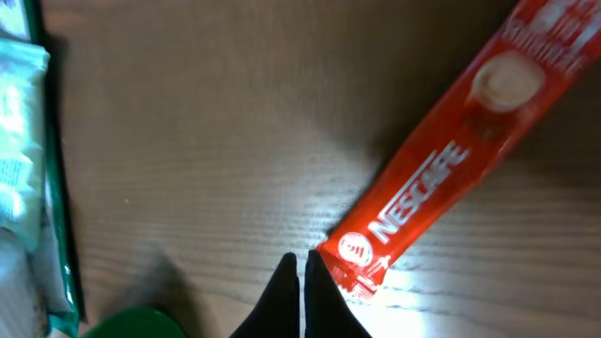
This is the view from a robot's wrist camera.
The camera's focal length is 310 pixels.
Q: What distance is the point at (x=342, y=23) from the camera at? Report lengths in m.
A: Approx. 0.129 m.
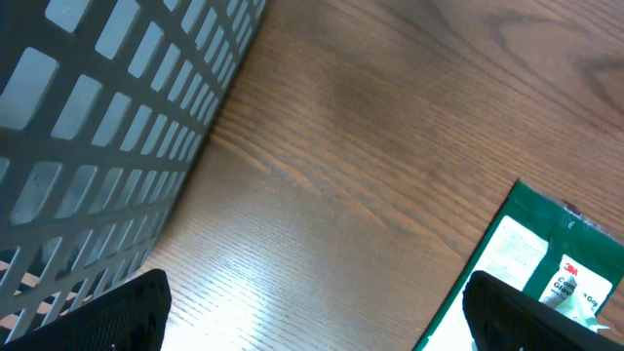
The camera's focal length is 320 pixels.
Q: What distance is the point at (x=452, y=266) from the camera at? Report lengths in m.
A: Approx. 0.331 m.
